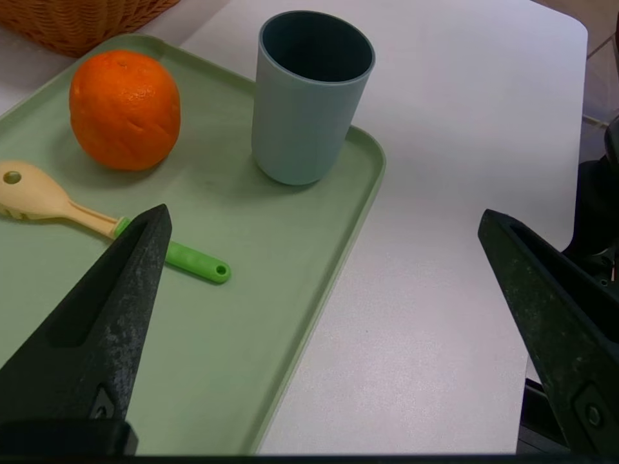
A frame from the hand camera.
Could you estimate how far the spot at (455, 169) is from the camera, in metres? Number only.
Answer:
0.370
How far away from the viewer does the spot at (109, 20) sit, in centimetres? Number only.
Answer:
34.0
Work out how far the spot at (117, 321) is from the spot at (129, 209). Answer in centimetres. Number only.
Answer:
22.3
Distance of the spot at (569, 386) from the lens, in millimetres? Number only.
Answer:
88
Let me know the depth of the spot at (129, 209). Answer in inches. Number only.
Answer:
11.2
